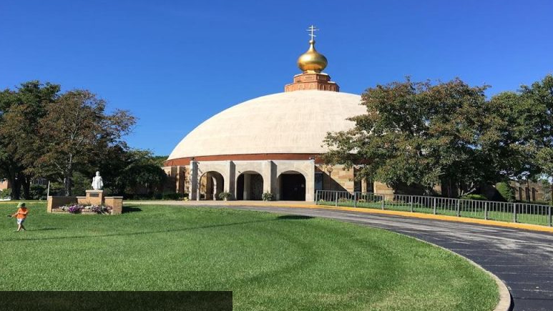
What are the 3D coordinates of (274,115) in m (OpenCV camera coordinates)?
(-0.25, -4.30, 50.00)

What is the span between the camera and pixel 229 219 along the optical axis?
66.7 ft

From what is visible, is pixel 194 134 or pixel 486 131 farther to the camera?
pixel 194 134

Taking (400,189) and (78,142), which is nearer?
(78,142)

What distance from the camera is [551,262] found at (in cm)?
1159

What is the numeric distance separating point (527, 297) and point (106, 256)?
8167 mm

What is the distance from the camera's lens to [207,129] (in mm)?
53132

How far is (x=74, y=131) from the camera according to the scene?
33.8 m

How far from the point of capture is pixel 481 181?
3328 cm

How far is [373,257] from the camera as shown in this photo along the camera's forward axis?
1101 centimetres

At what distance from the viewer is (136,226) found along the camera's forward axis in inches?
673

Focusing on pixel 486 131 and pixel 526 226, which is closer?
pixel 526 226

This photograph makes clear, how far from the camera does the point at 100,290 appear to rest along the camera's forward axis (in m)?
7.09

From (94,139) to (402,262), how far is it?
1149 inches

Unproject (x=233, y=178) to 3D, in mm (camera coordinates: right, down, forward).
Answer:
(-4119, 2179, 44501)

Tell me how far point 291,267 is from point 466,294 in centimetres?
328

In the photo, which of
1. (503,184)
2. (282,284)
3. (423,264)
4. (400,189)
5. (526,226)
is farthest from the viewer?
(503,184)

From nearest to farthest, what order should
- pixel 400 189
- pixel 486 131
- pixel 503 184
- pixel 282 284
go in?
pixel 282 284, pixel 486 131, pixel 400 189, pixel 503 184

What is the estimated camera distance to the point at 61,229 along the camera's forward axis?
51.8 feet

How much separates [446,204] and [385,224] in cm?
830

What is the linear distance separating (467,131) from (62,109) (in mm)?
28103

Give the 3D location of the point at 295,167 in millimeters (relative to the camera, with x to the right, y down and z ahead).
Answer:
(1689, 1111, 43171)

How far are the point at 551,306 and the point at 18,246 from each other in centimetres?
1141
